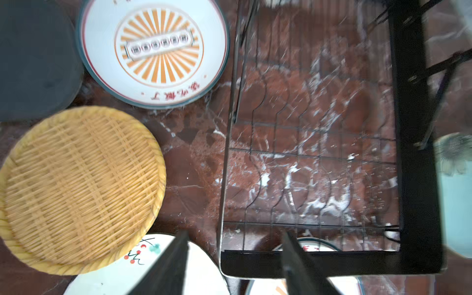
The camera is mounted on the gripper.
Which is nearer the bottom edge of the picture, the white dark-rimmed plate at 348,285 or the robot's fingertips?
The white dark-rimmed plate at 348,285 is nearer the bottom of the picture than the robot's fingertips.
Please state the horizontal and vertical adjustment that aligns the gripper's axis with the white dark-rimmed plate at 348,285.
To center the white dark-rimmed plate at 348,285 on the tool axis, the gripper moves 167 mm right and 190 mm down.
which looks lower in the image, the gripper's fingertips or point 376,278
In the image, point 376,278 appears lower than the gripper's fingertips.
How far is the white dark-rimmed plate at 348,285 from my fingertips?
About 262 mm from the white dark-rimmed plate at 348,285.
